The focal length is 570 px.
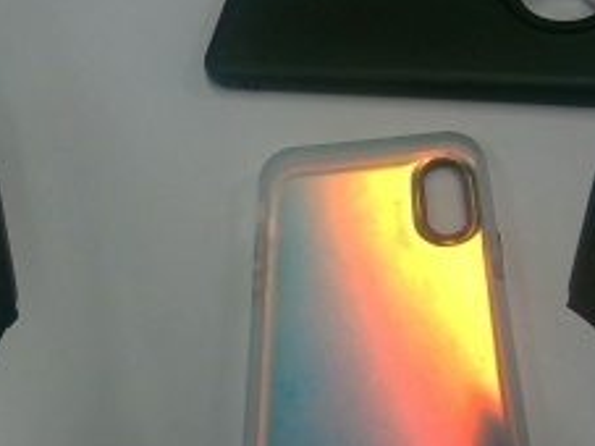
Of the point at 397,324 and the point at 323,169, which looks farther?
the point at 323,169

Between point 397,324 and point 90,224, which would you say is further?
point 90,224

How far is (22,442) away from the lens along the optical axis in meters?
0.18

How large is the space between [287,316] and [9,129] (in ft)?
0.52

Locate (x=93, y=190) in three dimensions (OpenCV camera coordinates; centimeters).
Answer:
(-8.1, -1.3, 22.0)

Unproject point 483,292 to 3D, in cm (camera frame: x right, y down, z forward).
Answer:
(5.5, 2.0, 17.5)

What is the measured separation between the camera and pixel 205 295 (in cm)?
19.1

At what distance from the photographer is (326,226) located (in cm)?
19.4

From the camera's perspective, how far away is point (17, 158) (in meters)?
0.24

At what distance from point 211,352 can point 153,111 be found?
108 millimetres

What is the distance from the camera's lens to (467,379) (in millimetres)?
164

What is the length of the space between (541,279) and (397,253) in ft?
0.14

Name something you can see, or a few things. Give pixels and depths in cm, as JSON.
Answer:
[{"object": "case", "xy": [383, 331], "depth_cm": 17.5}]

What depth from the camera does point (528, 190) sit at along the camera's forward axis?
0.19m

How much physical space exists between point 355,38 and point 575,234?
4.08 inches

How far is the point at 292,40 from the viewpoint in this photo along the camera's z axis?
22.4 cm

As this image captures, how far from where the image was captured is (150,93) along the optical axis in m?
0.24

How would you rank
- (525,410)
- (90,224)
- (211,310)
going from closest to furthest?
(525,410)
(211,310)
(90,224)
